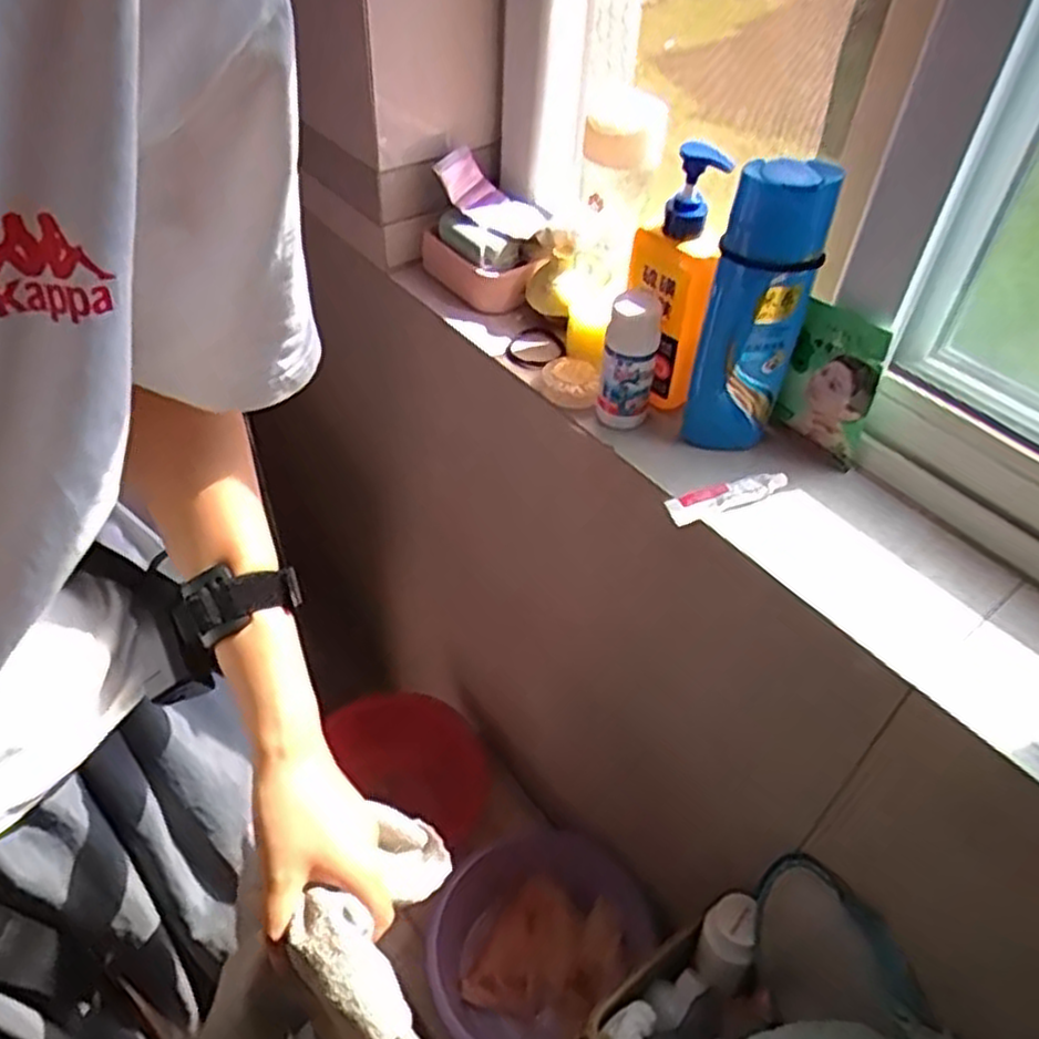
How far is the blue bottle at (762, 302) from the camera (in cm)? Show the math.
Edge pixels: (793, 158), (722, 450)
Actual span ~ 21.5 cm
Apparent span = sqrt((793 - 722)**2 + (450 - 158)**2) = 301 px
Focal length ~ 830 px
Depth = focal length * actual span / apparent span = 830 * 21.5 / 301 = 59.3 cm
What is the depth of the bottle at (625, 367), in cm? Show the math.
Edge pixels: (639, 289), (619, 429)
Actual span ~ 11.0 cm
Apparent span = sqrt((639 - 619)**2 + (429 - 289)**2) = 141 px
Depth = focal length * actual span / apparent span = 830 * 11.0 / 141 = 64.8 cm
